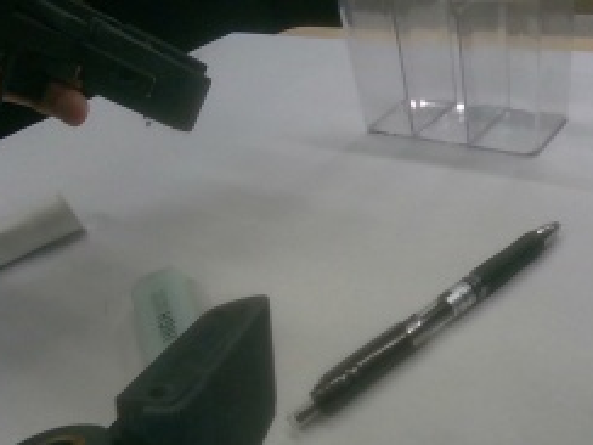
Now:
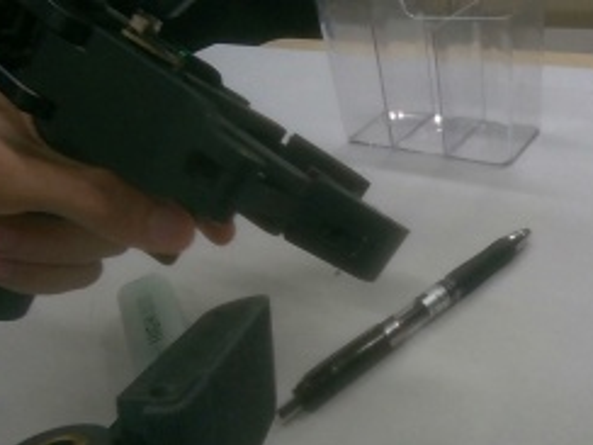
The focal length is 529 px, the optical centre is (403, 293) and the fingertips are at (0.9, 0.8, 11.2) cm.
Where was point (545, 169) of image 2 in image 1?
[574, 159]
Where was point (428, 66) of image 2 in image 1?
[452, 53]
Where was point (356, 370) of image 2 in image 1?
[376, 372]
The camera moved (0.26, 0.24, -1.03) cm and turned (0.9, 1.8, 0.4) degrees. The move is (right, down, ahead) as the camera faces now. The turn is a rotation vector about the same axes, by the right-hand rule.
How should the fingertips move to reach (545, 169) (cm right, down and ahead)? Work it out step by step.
Same point in image 1: (574, 159)
Lens distortion: small
Corrected for the turn = (574, 159) rotated by (-0.9, -1.8, -0.4) degrees = (554, 168)
Disparity in x = 554 - 545 = 9 px, too small to triangulate
Estimated depth ≈ 32.1 cm
Right of the camera = (x - centre x) · depth / focal length = (545 - 403) · 32.1 / 529 = 8.6 cm
Down from the camera = (y - centre y) · depth / focal length = (169 - 293) · 32.1 / 529 = -7.5 cm
Offset = (right, down, depth) - fingertips = (8.6, -7.5, 32.1) - (0.9, 0.8, 11.2) = (7.7, -8.3, 20.9) cm
Would the fingertips close on that exact spot? no
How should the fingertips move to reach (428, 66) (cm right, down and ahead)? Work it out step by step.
Same point in image 1: (452, 53)
Lens distortion: small
Corrected for the turn = (452, 53) rotated by (-0.9, -1.8, -0.4) degrees = (433, 63)
Disparity in x = 433 - 428 = 5 px, too small to triangulate
Estimated depth ≈ 30.8 cm
Right of the camera = (x - centre x) · depth / focal length = (428 - 403) · 30.8 / 529 = 1.5 cm
Down from the camera = (y - centre y) · depth / focal length = (66 - 293) · 30.8 / 529 = -13.2 cm
Offset = (right, down, depth) - fingertips = (1.5, -13.2, 30.8) - (0.9, 0.8, 11.2) = (0.6, -14.0, 19.6) cm
Would the fingertips close on that exact spot? no
